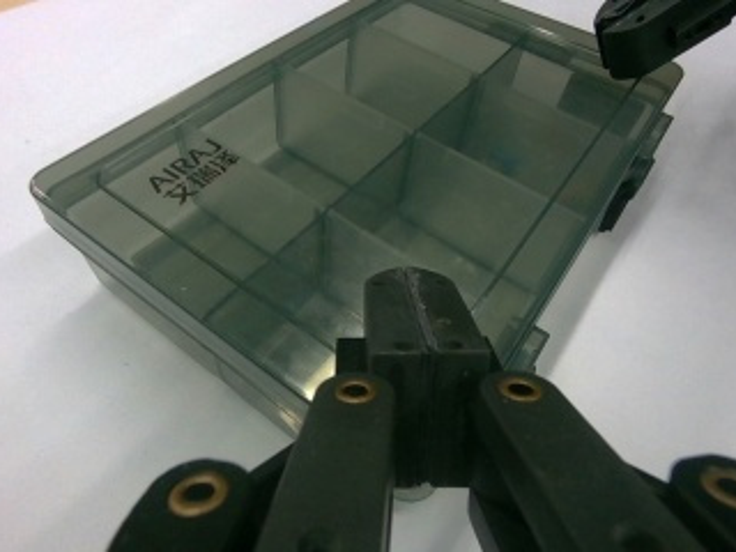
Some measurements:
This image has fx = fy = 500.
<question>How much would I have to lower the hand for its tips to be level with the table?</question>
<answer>2.1 inches</answer>
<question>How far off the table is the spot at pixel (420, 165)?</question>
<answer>1.3 inches</answer>
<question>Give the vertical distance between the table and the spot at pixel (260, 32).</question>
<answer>0.0 inches</answer>
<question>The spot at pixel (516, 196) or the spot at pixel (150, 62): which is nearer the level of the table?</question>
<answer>the spot at pixel (150, 62)</answer>
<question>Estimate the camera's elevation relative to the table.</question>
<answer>5.8 inches</answer>
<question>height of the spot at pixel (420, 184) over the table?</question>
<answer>1.0 inches</answer>
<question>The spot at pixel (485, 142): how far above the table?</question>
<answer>0.7 inches</answer>
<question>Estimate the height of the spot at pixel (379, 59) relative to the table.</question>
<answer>1.2 inches</answer>
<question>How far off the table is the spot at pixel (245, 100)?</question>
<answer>1.3 inches</answer>
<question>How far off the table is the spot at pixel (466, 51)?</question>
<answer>1.2 inches</answer>
